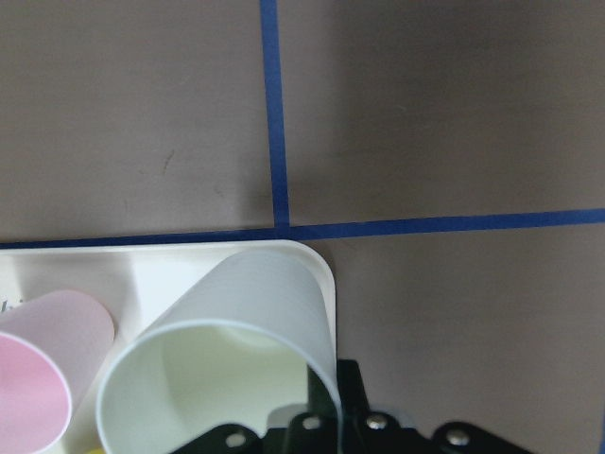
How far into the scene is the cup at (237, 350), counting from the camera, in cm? Approximately 20.3 centimetres.
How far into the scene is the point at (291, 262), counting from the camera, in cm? Approximately 19.9 centimetres.
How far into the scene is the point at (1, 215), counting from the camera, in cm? Approximately 28.2 centimetres.
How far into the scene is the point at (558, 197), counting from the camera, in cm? Approximately 28.8 centimetres.
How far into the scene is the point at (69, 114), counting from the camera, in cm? Approximately 26.8 centimetres.
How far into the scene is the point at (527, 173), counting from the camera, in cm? Approximately 28.4 centimetres.
